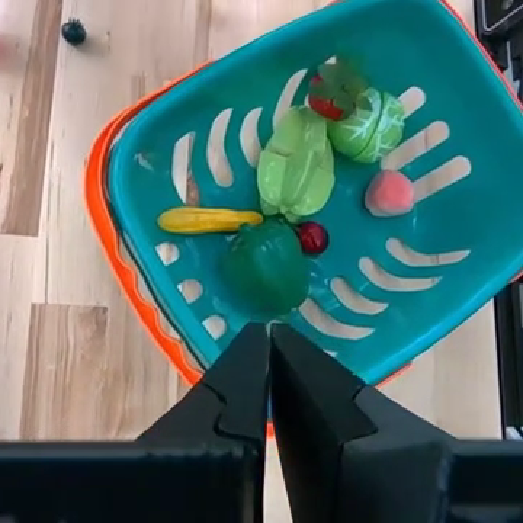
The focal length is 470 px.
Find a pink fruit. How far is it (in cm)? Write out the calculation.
Pixel: (390, 193)
Opposite edges: (366, 193), (413, 193)
Span in the image = 413 - 366 = 47 px
Real span ≈ 2.9 cm
Distance = focal length · real span / span in the image = 470 · 2.9 / 47 = 29.0 cm
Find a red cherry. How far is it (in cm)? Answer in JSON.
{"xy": [311, 233], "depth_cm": 30.0}
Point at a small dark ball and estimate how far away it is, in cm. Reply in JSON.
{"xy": [73, 28], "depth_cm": 29.6}
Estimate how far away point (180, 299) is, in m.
0.21
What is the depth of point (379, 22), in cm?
25.7
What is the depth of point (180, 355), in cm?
21.9
